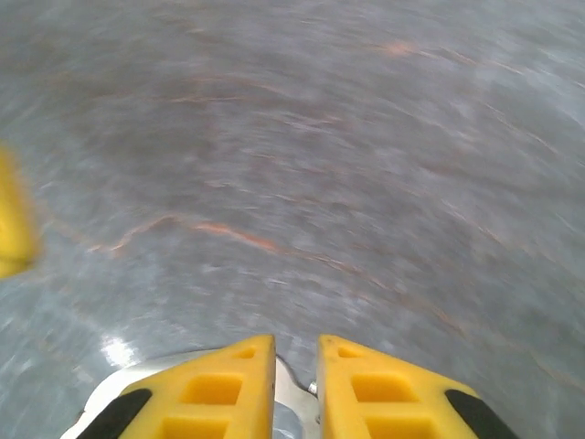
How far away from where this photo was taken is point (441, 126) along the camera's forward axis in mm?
228

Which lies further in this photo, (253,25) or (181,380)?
(253,25)

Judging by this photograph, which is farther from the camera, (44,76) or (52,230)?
(44,76)

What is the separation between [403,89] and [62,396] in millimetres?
281

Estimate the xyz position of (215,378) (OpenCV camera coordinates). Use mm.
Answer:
(-16, 33, 72)

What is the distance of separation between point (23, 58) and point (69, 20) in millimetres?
51

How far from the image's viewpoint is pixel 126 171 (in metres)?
0.25

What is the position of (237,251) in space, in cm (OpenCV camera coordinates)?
(-3.6, 2.1, 21.6)

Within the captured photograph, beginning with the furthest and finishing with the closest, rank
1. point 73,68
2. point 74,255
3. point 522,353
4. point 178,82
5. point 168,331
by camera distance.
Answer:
point 73,68, point 178,82, point 74,255, point 168,331, point 522,353

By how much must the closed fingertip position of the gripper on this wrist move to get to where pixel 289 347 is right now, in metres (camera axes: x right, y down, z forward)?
(-0.004, 0.035, 0.100)

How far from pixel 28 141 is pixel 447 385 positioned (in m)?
0.32

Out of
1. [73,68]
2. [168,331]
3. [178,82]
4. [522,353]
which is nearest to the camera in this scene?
[522,353]

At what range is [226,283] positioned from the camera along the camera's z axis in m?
0.21

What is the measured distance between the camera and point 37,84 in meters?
0.29

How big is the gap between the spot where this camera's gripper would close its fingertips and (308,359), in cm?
10.5

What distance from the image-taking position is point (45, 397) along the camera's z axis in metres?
0.20

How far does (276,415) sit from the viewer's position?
182 millimetres

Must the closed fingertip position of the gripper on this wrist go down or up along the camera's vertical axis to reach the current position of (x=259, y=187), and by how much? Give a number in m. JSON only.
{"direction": "up", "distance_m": 0.054}

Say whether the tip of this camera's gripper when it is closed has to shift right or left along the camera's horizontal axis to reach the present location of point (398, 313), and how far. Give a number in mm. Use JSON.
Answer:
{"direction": "right", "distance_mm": 54}

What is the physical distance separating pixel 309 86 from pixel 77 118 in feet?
0.59

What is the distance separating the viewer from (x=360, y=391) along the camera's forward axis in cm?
7.2

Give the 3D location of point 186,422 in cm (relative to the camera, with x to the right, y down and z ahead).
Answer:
(-1.8, 3.4, 5.9)

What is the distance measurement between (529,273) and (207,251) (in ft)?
0.60

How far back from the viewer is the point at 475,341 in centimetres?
18.1

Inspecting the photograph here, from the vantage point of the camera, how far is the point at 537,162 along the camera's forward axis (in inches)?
8.30

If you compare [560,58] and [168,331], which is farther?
[560,58]

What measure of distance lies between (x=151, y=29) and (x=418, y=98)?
0.23 metres
